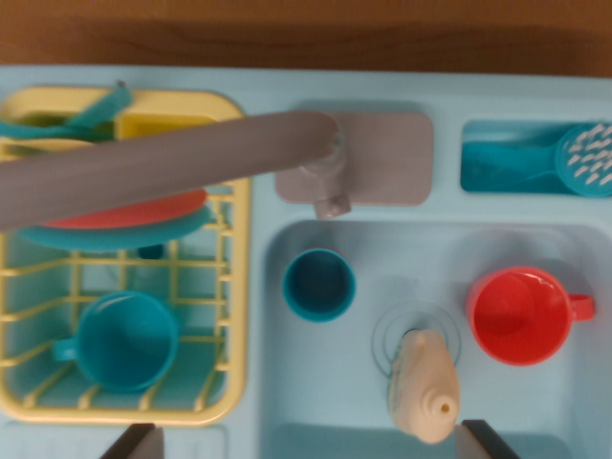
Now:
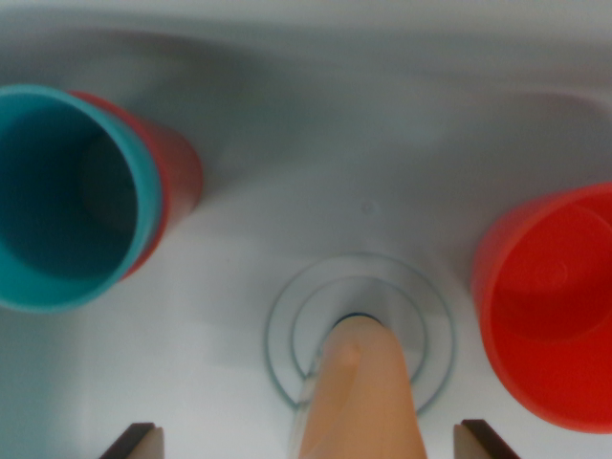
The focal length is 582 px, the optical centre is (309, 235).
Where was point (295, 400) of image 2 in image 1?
[388, 373]
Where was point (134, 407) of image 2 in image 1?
[311, 380]
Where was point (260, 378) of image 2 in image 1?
[370, 363]
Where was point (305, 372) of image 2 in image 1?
[391, 359]
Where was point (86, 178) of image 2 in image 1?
[298, 274]
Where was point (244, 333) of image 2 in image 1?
[362, 341]
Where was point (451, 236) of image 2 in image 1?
[455, 290]
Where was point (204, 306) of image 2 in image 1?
[343, 329]
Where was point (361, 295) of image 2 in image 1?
[416, 320]
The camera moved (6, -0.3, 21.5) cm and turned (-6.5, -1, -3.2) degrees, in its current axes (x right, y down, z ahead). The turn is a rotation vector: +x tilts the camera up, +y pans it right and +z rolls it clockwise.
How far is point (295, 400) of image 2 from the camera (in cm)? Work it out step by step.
Same point in image 1: (388, 373)
Lens distortion: small
Without the rotation = (388, 373) rotated by (6.5, 1, 3.2) degrees = (391, 309)
Disparity in x = 391 − 295 = 96 px
Pixels from centre = 391 − 309 = 82 px
Depth = (focal length × move right − pixels from centre × move ahead) / disparity = (582 × 6 − 82 × 21.5) / 96 = (3492 − 1763) / 96 = 1729 / 96 = 18.0 cm
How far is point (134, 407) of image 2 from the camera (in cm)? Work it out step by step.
Same point in image 1: (311, 380)
Lens distortion: small
Without the rotation = (311, 380) rotated by (6.5, 1, 3.2) degrees = (315, 312)
Disparity in x = 315 − 134 = 181 px
Pixels from centre = 315 − 309 = 6 px
Depth = (focal length × move right − pixels from centre × move ahead) / disparity = (582 × 6 − 6 × 21.5) / 181 = (3492 − 129) / 181 = 3363 / 181 = 18.6 cm
